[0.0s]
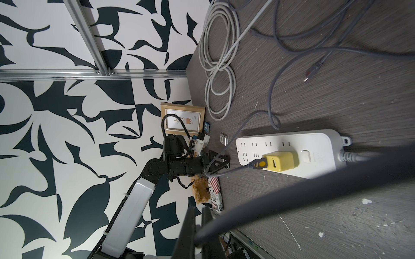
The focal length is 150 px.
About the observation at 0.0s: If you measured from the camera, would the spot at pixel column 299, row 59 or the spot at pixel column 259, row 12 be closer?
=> spot at pixel column 299, row 59
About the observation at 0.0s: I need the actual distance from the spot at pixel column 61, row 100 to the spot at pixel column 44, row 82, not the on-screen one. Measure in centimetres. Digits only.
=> 9.4
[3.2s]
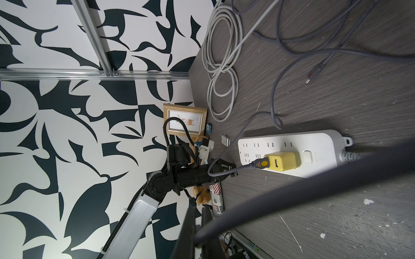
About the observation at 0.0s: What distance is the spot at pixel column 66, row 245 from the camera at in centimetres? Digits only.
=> 56.6
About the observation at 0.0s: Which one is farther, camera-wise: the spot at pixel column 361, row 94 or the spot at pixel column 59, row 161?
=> spot at pixel column 59, row 161
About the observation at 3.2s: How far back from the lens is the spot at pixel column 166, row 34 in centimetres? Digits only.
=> 56.4
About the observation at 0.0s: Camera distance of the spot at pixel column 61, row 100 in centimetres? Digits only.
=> 63.5
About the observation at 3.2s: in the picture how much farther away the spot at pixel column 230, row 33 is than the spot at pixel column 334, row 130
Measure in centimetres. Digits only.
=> 20.3
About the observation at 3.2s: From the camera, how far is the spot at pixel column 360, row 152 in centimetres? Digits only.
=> 20.6
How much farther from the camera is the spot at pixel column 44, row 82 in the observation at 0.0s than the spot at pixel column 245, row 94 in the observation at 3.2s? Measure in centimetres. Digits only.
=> 21.2
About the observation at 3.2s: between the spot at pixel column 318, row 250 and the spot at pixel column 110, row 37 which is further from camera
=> spot at pixel column 110, row 37
